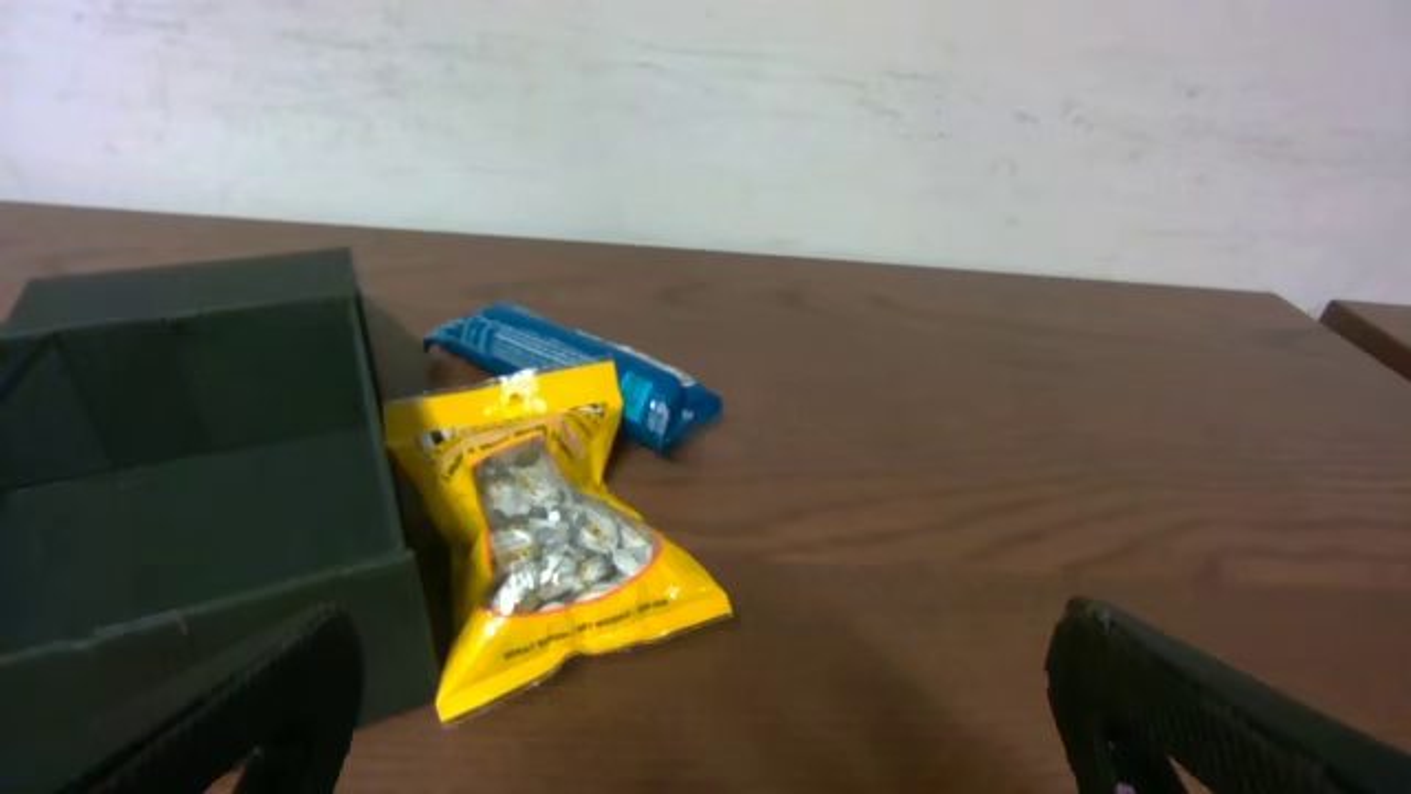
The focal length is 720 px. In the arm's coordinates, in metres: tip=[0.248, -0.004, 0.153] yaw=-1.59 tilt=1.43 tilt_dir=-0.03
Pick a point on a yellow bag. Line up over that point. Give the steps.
Yellow bag: pixel (552, 541)
Going straight down, the gripper lands: below the picture
Error right in the picture ≈ -0.052 m
Error up in the picture ≈ 0.144 m
Picture right, in the arm's axes = (cos(yaw), sin(yaw)) = (cos(-1.59), sin(-1.59)) = (-0.019, -1.000)
Picture up, in the arm's axes = (-sin(yaw), cos(yaw)) = (1.000, -0.019)
Move = error right * picture right + error up * picture up = -0.052 * (-0.019, -1.000) + 0.144 * (1.000, -0.019) = (0.145, 0.049) m
New position = tip + move = (0.248, -0.004) + (0.145, 0.049) = (0.393, 0.045) m
Length of the move = sqrt(0.145^2 + 0.049^2) = 0.153 m
Lined up before the move (within 0.02 m)? 0.153 >= 0.02, so no
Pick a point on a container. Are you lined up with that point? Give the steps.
Container: pixel (188, 497)
Going straight down, the gripper lands: below the picture
Error right in the picture ≈ -0.231 m
Error up in the picture ≈ 0.190 m
Picture right, in the arm's axes = (cos(yaw), sin(yaw)) = (cos(-1.59), sin(-1.59)) = (-0.019, -1.000)
Picture up, in the arm's axes = (-sin(yaw), cos(yaw)) = (1.000, -0.019)
Move = error right * picture right + error up * picture up = -0.231 * (-0.019, -1.000) + 0.190 * (1.000, -0.019) = (0.194, 0.227) m
New position = tip + move = (0.248, -0.004) + (0.194, 0.227) = (0.442, 0.223) m
Length of the move = sqrt(0.194^2 + 0.227^2) = 0.299 m
Lined up (within 0.02 m)? 0.299 >= 0.02, so no
